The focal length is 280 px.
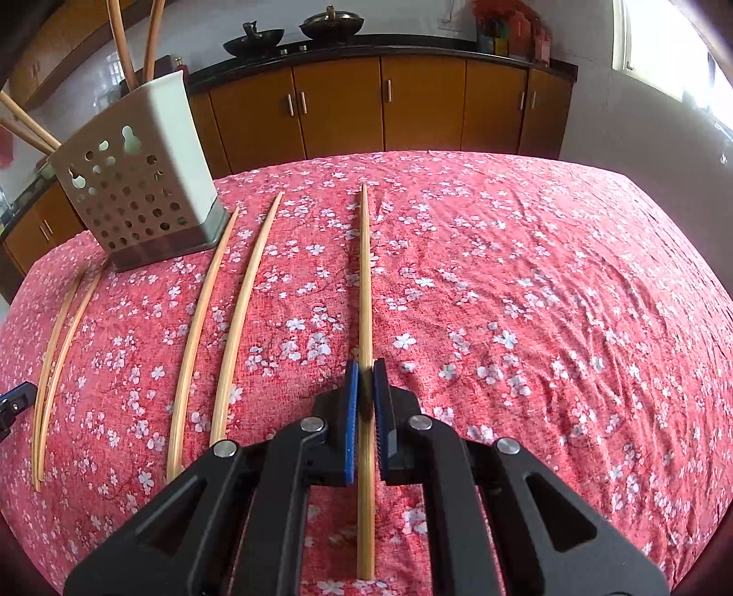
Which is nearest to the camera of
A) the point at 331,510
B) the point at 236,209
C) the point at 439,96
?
the point at 331,510

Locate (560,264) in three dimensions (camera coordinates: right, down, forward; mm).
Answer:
(146, -25, 174)

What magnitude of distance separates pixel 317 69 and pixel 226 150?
1.834 feet

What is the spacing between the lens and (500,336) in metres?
0.139

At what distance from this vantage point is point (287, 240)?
0.660 ft

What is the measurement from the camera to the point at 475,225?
8.01 inches

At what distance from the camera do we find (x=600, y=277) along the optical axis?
6.40 inches

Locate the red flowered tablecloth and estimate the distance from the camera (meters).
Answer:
(527,298), 0.154 meters

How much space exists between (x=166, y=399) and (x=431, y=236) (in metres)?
0.201

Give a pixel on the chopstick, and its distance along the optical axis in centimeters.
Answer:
(365, 294), 15.9 centimeters

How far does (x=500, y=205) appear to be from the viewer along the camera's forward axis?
0.224 metres

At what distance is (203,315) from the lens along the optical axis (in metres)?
0.155

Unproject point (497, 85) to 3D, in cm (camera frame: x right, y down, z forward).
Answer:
(66.1, -106.4, 100.8)

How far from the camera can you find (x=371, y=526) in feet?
0.275

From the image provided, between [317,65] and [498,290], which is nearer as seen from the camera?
[498,290]

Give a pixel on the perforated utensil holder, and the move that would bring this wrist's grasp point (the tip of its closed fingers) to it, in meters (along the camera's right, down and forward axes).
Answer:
(138, 193), offset (-0.172, -0.115, 0.021)

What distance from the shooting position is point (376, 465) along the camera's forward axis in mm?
102

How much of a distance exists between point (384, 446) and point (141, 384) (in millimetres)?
154

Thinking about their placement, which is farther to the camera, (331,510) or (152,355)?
(152,355)

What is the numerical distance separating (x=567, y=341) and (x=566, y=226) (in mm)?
134
